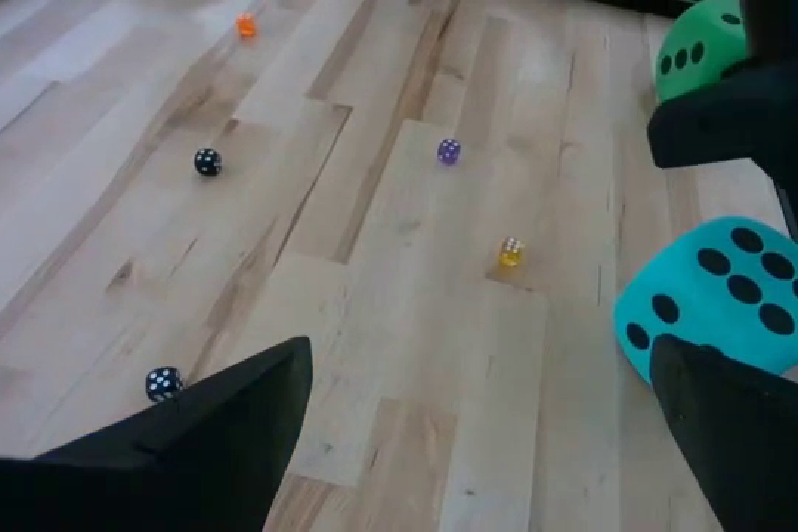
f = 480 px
- if the hand moves 21 centimetres straight ahead, does it still fall short of the bright green die @ 705,43
Reply YES or NO.
- YES
- if the hand moves 5 centimetres straight ahead, does it still fall short of the teal die @ 730,290
Reply YES or NO.
- YES
- What lateral correction lines the TCP up with the bright green die @ 705,43? A rough figure will do. Write numbers in words.
- right: twenty-one centimetres
